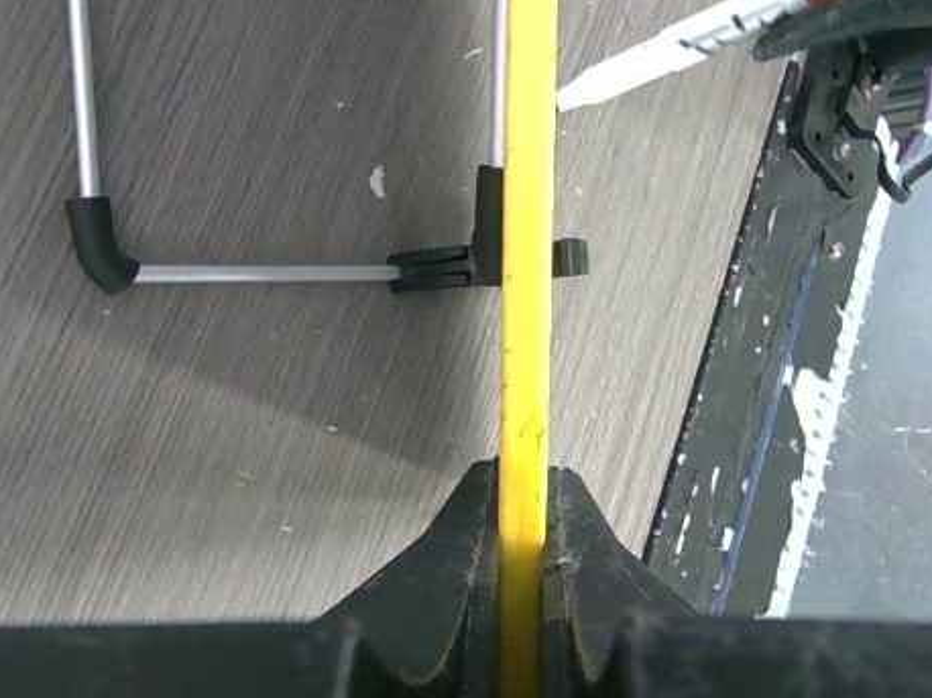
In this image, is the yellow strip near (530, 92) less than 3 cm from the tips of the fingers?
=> no
